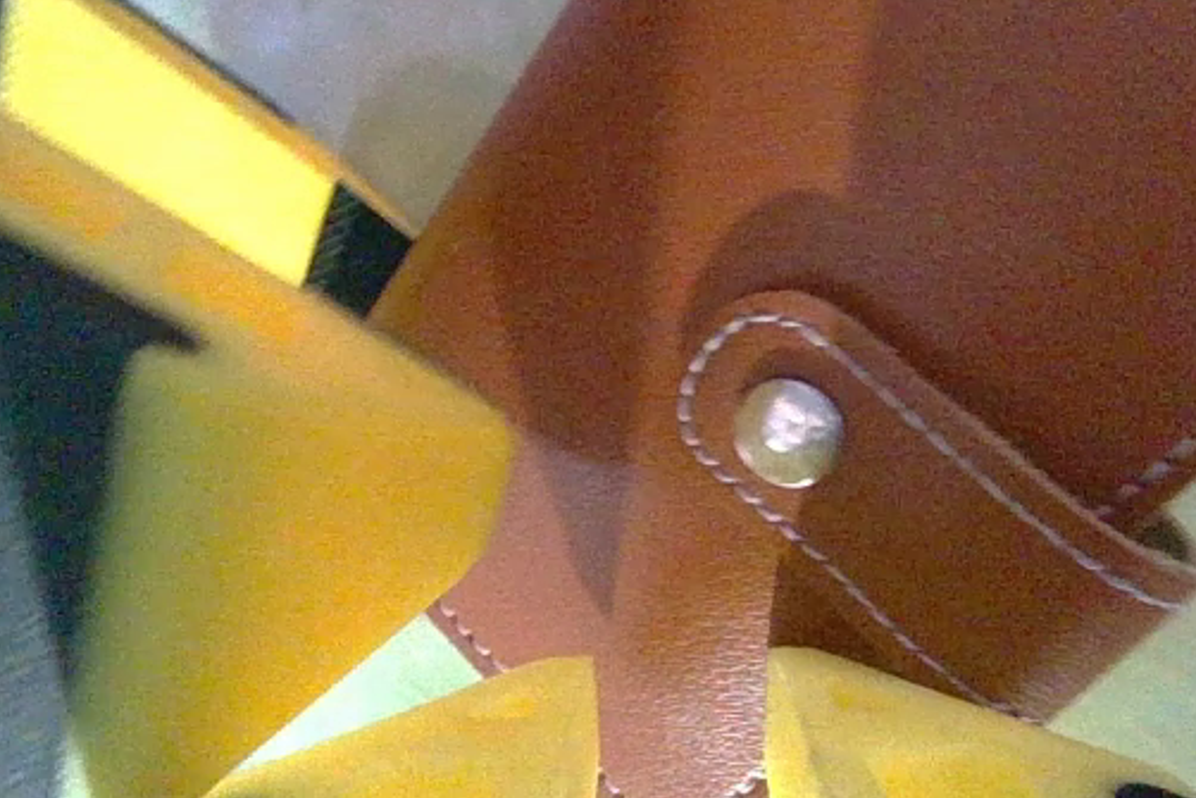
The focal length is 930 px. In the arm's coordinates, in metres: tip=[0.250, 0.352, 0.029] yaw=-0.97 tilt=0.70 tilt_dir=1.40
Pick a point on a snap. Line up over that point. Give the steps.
Snap: at (787, 432)
Spot straight below the gripper: (687, 692)
Gap right in the picture ~ 0.015 m
Gap up in the picture ~ 0.027 m
Picture right, in the arm's axes = (cos(yaw), sin(yaw)) = (cos(-0.97), sin(-0.97)) = (0.565, -0.825)
Picture up, in the arm's axes = (-sin(yaw), cos(yaw)) = (0.825, 0.565)
Move = gap right * picture right + gap up * picture up = 0.015 * (0.565, -0.825) + 0.027 * (0.825, 0.565) = (0.031, 0.003) m
New position = tip + move = (0.250, 0.352) + (0.031, 0.003) = (0.281, 0.355) m
Distance to move = sqrt(0.031**2 + 0.003**2) = 0.031 m
Lined up before the move (within 0.02 m)? 0.031 >= 0.02, so no
